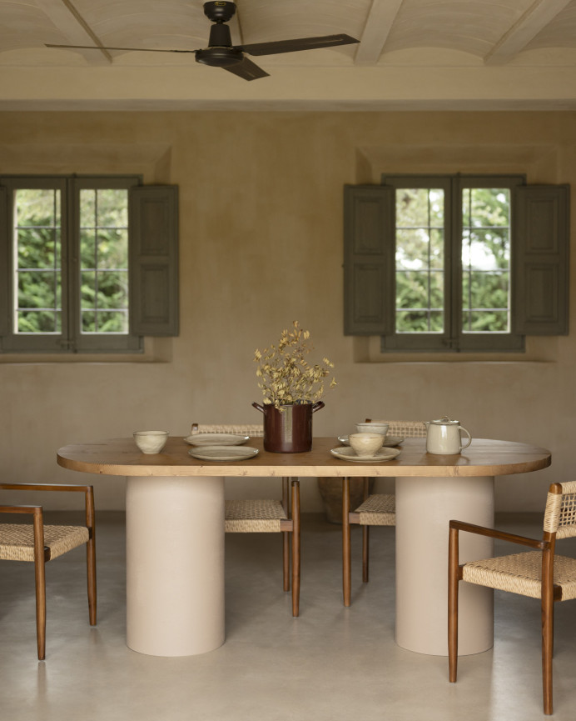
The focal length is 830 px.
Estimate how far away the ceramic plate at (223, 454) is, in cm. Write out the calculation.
Edges: (188, 453), (258, 453)
Actual size: about 28.7 cm
Size in the image = 258 - 188 = 70 px
Depth = focal length * actual size / size in the image = 830 * 28.7 / 70 = 340.3 cm
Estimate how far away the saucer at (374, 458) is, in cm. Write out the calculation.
Edges: (330, 454), (399, 454)
Actual size: about 27.9 cm
Size in the image = 399 - 330 = 69 px
Depth = focal length * actual size / size in the image = 830 * 27.9 / 69 = 335.6 cm
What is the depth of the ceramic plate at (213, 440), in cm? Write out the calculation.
Edges: (184, 440), (249, 438)
Actual size: about 29.4 cm
Size in the image = sqrt((249 - 184)^2 + (440 - 438)^2) = 65 px
Depth = focal length * actual size / size in the image = 830 * 29.4 / 65 = 375.4 cm
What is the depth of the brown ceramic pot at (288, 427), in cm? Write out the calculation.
Edges: (252, 404), (324, 404)
Actual size: about 31.0 cm
Size in the image = 324 - 252 = 72 px
Depth = focal length * actual size / size in the image = 830 * 31.0 / 72 = 357.4 cm
